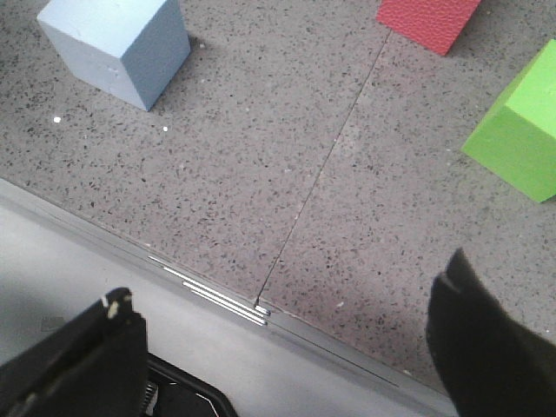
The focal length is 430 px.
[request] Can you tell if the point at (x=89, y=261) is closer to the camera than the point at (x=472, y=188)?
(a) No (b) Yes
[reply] (a)
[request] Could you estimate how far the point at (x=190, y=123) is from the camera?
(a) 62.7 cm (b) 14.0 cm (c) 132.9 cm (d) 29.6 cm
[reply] (d)
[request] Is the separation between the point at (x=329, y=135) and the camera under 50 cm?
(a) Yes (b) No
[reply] (a)
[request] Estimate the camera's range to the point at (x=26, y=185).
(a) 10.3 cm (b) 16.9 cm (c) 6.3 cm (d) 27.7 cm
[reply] (d)
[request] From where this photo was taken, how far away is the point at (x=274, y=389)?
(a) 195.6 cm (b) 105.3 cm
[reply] (b)
